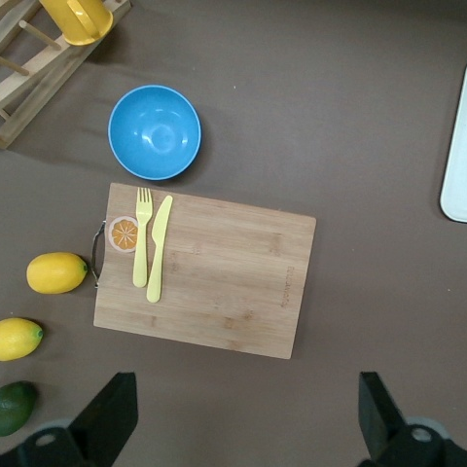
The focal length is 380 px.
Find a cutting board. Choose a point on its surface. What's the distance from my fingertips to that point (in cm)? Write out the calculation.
Where the fingertips would meet: pixel (248, 379), depth ≈ 16.4 cm
Cutting board: pixel (221, 272), depth ≈ 60.7 cm
Ahead = object depth − fingertip depth = 60.7 − 16.4 = 44.3 cm
Right of the fingertips ≈ -7.2 cm
Down from the fingertips ≈ -0.5 cm
Straight-line distance = √(ahead² + right² + down²) = √(44.3² + (-7.2)² + (-0.5)²) = 44.9 cm
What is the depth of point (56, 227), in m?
0.613
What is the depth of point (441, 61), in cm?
58.9
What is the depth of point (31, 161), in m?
0.604
